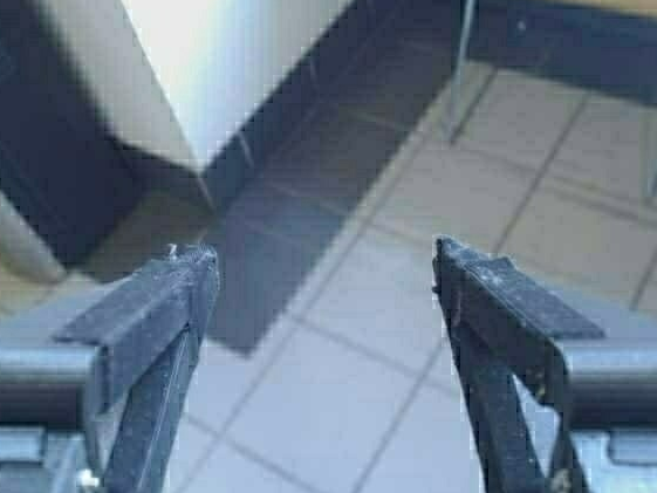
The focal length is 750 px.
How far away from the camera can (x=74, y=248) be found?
1704 millimetres

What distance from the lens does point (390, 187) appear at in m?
1.684

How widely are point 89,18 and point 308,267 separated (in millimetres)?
648

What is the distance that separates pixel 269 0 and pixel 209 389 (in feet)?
2.573

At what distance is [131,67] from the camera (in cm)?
138.6

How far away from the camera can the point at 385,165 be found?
1722 mm

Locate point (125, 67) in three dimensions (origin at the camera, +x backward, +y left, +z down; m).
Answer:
(-1.399, 0.375, -0.333)

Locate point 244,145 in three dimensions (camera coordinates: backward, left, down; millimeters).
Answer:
(-1675, 186, -224)

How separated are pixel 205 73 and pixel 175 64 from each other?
90mm

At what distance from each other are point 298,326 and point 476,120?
652 millimetres

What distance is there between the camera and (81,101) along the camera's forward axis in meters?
1.557

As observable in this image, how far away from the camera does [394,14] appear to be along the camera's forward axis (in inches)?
77.06

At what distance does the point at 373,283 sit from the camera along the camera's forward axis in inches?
61.46

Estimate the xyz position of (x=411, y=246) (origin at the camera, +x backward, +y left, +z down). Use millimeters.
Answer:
(-1593, -175, 0)

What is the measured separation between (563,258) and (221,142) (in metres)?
0.744

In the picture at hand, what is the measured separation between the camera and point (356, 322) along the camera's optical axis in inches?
59.92

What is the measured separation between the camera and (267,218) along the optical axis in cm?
169.2

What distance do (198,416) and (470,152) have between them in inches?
32.26
